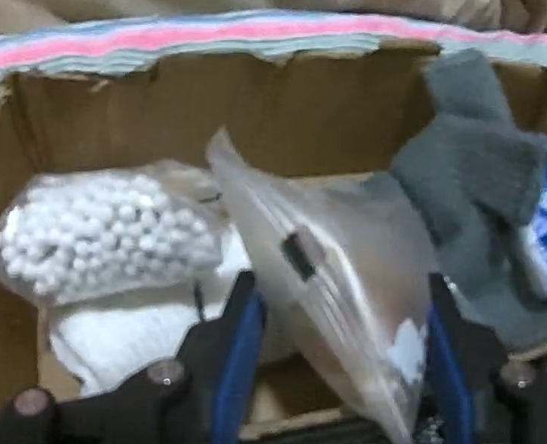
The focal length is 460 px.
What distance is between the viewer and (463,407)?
0.072 meters

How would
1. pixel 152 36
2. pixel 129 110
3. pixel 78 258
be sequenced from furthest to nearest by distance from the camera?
pixel 152 36 → pixel 129 110 → pixel 78 258

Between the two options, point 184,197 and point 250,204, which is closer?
point 250,204

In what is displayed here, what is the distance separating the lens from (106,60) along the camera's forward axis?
0.237m

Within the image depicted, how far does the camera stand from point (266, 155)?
20.2 centimetres

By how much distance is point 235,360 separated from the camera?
0.090m

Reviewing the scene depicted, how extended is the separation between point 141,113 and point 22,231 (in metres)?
0.072

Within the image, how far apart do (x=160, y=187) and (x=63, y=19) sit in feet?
0.753

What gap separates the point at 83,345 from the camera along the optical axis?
127mm

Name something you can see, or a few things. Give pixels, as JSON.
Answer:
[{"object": "clear snack bag", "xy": [339, 258]}]

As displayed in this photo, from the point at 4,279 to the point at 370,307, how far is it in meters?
0.107

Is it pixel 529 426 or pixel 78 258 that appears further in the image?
pixel 78 258

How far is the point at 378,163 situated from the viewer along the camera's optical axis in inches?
8.51

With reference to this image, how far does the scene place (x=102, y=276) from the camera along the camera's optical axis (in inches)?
5.14

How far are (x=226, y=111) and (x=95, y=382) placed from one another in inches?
4.48

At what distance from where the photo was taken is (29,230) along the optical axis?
0.406ft

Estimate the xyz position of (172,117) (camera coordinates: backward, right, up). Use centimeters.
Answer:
(-17.9, -4.1, 4.1)

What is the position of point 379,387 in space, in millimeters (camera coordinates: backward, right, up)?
(-94, 22, -36)
